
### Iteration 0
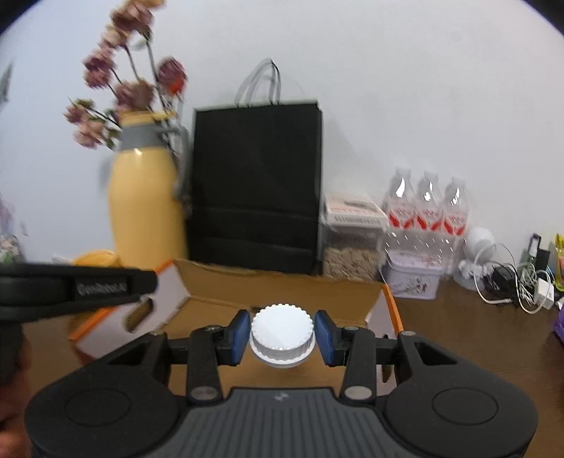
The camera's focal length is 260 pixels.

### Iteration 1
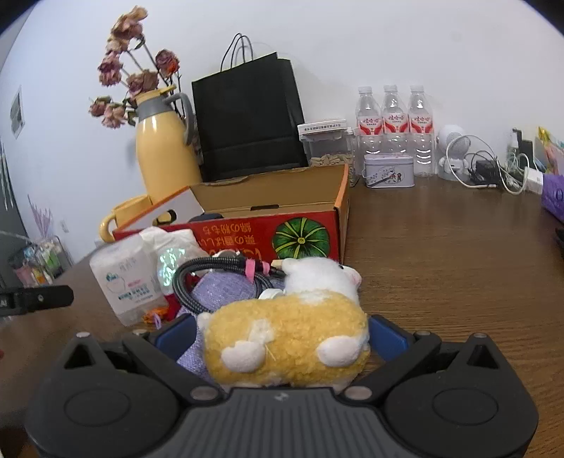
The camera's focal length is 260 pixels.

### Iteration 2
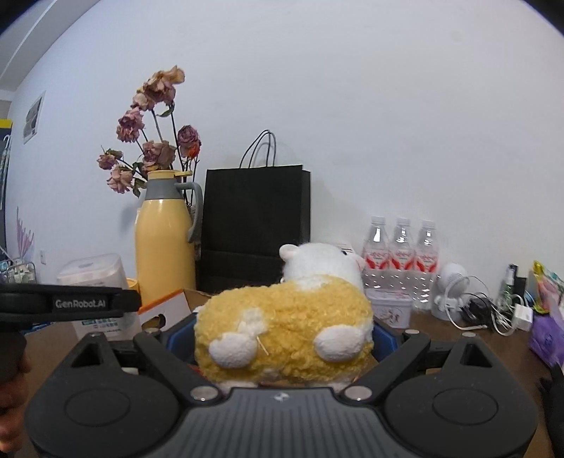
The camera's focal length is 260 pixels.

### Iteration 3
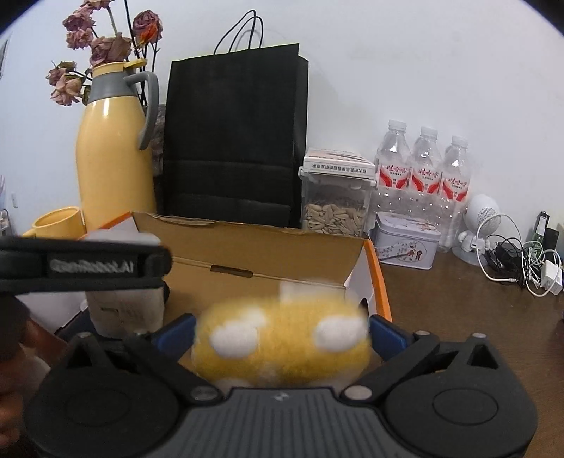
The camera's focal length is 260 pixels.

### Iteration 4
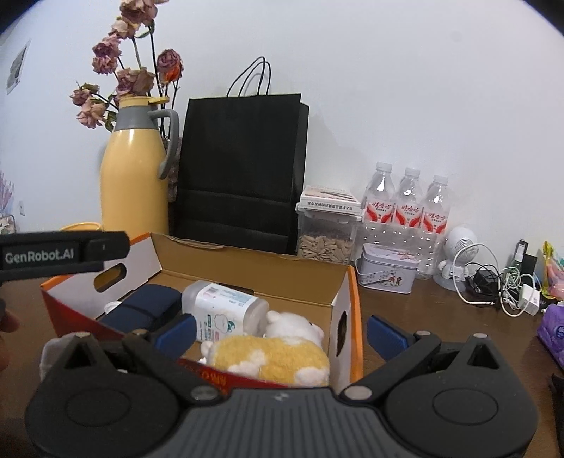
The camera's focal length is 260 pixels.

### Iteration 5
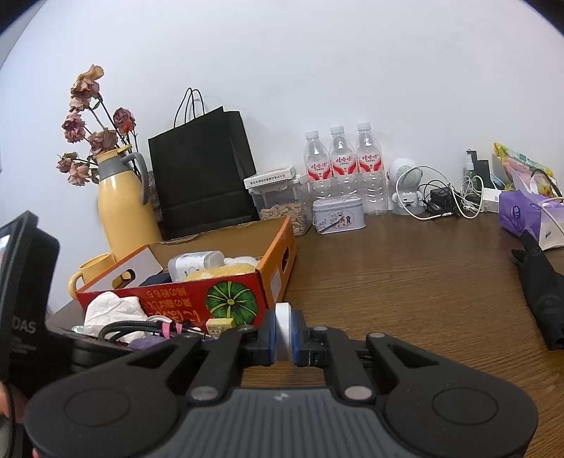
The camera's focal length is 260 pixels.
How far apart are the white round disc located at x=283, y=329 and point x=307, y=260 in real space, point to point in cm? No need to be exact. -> 33 cm
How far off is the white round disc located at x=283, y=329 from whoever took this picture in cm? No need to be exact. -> 11 cm
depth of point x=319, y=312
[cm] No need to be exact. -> 29 cm
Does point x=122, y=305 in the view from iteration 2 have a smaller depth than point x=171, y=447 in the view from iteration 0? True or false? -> False
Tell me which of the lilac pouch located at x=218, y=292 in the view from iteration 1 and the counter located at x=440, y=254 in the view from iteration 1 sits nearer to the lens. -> The lilac pouch
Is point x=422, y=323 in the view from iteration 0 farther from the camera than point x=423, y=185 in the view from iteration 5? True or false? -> False
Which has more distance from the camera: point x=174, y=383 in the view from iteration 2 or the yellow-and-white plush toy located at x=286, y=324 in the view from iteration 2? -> The yellow-and-white plush toy located at x=286, y=324 in the view from iteration 2
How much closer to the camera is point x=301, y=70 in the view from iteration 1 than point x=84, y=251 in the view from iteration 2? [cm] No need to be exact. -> 41 cm
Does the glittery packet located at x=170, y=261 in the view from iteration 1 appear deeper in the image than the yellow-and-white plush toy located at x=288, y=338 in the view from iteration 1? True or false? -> True
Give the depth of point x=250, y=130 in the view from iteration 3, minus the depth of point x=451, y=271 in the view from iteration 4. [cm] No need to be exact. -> -10 cm
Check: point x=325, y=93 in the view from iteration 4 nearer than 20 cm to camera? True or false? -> False
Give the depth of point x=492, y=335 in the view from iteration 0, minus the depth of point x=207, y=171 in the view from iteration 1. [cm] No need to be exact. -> -33 cm
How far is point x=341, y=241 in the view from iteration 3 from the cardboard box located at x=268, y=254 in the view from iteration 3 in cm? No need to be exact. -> 9 cm
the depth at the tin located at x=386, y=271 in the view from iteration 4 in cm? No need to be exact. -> 44 cm
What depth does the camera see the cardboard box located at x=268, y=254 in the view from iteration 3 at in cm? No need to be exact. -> 32 cm
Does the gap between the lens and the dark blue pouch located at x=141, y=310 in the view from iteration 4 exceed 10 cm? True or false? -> True
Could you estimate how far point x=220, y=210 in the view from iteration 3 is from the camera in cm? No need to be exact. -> 45 cm
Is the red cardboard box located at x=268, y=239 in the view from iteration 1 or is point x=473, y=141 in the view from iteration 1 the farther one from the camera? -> Point x=473, y=141 in the view from iteration 1
